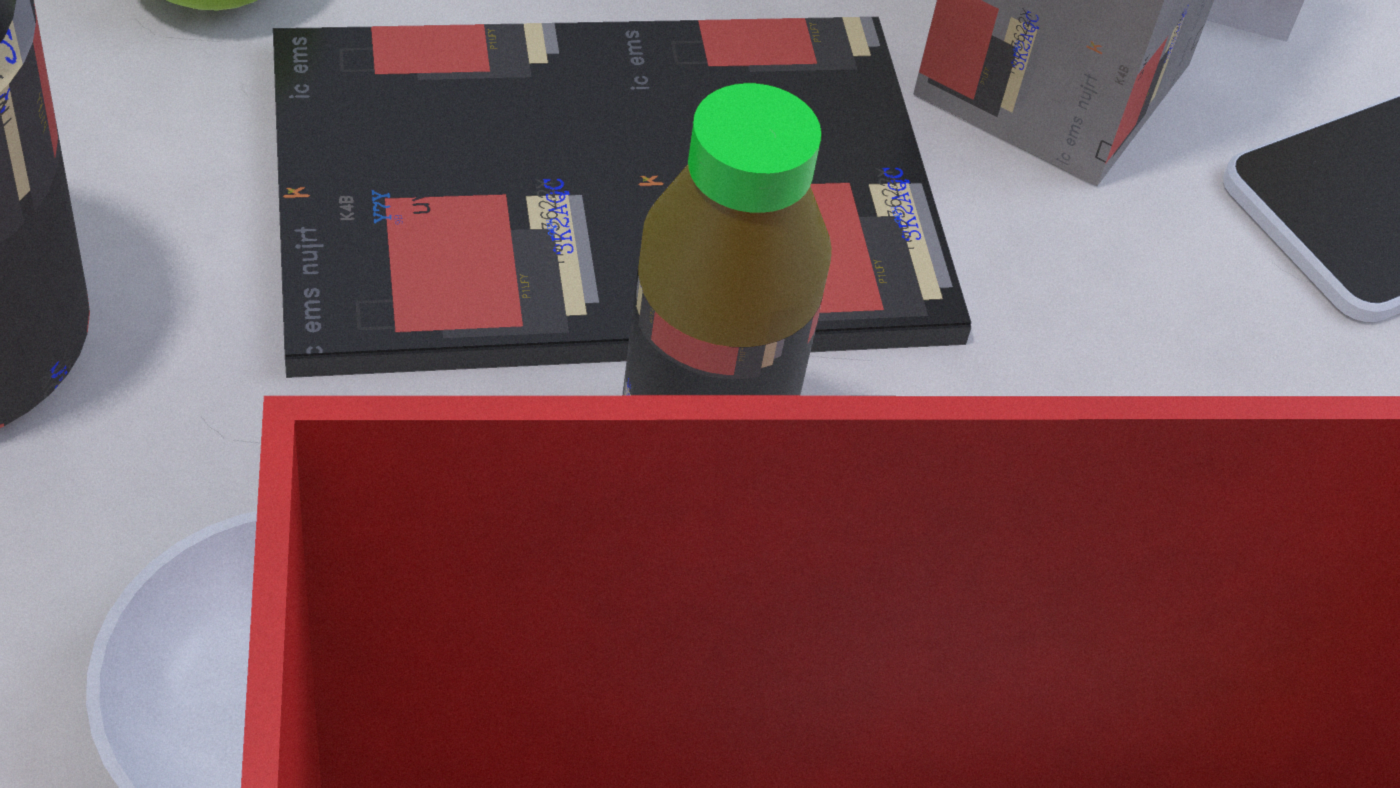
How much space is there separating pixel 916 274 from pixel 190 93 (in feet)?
0.77

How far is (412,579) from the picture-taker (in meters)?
0.34

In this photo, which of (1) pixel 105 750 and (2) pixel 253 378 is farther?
(2) pixel 253 378

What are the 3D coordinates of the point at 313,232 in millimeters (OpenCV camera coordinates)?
(-113, -47, 609)

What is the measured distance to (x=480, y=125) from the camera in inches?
25.39

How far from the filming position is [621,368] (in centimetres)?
60.1

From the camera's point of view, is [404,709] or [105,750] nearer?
[404,709]

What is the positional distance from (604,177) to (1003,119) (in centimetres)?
13.4

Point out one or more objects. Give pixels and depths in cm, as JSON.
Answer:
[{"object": "bottle", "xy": [733, 255], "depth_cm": 49.4}]

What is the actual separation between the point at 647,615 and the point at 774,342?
0.17 meters

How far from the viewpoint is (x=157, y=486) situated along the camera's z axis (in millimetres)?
558

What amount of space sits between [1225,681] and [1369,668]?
0.03 metres

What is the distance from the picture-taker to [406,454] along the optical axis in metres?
0.31

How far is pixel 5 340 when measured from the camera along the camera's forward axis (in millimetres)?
537

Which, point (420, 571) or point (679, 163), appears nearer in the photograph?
point (420, 571)

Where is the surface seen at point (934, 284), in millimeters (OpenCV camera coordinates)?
(70, -33, 623)

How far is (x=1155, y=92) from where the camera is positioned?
26.70 inches

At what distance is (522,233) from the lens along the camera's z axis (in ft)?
2.03
